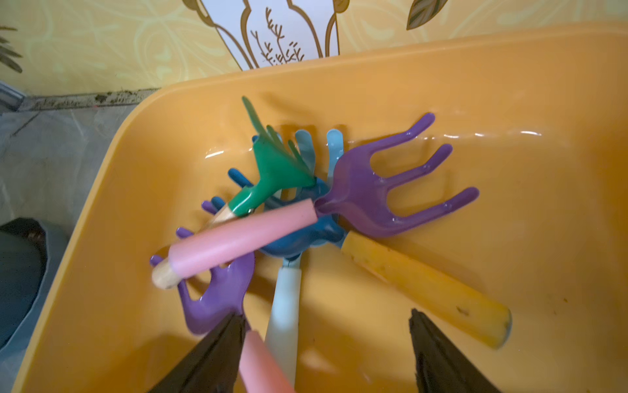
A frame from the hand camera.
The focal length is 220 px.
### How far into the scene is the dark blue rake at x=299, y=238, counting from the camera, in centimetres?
16.2 cm

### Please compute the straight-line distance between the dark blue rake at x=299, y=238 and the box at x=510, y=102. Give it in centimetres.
17.9 cm

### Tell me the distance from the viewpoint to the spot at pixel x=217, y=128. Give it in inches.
8.0 in

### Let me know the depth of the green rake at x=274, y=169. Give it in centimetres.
15.5 cm

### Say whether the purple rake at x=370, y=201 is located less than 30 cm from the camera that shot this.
Yes

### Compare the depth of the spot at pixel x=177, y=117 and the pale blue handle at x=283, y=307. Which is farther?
The spot at pixel x=177, y=117

